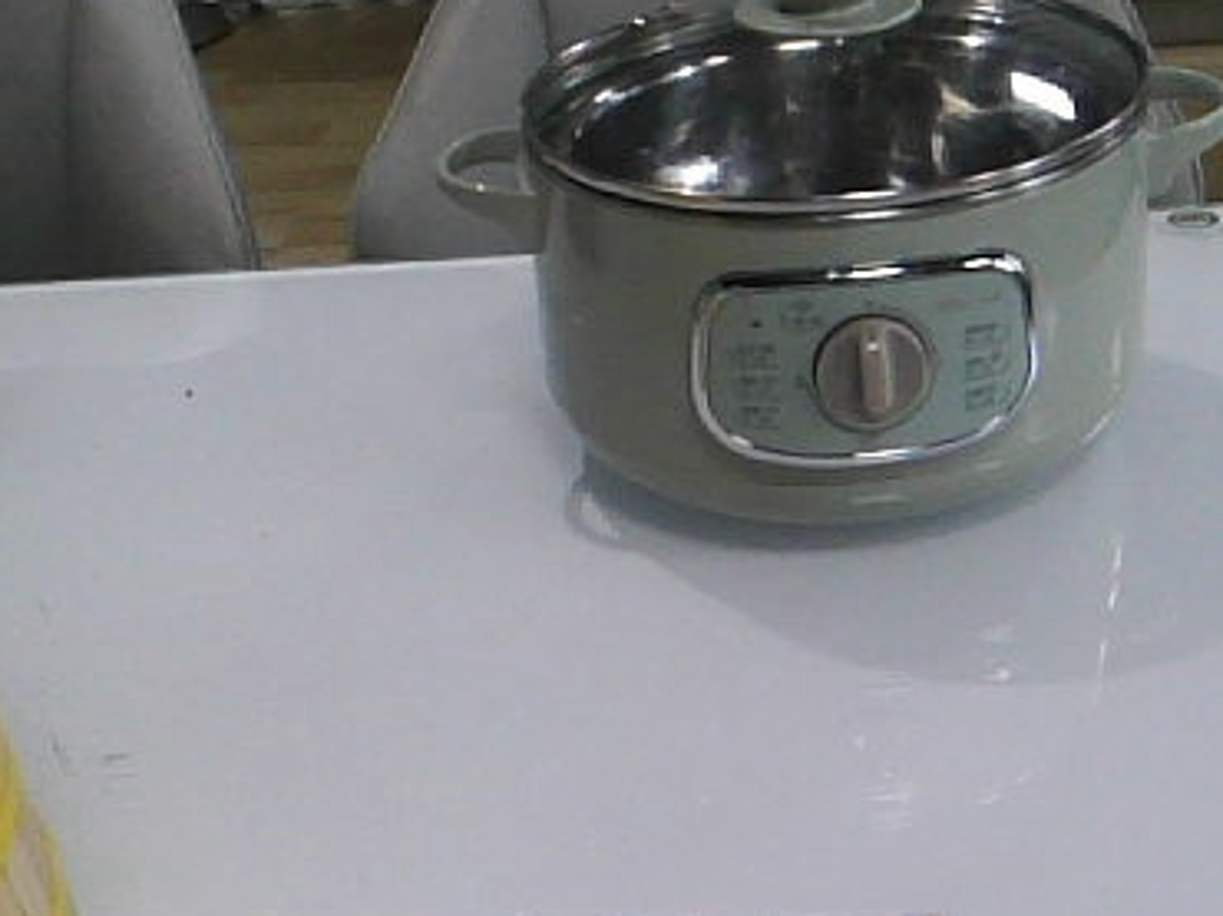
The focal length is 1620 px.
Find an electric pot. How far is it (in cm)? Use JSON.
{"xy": [834, 213], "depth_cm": 53.0}
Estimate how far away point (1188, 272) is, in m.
0.788
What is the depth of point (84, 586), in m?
0.639
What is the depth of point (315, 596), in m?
0.621
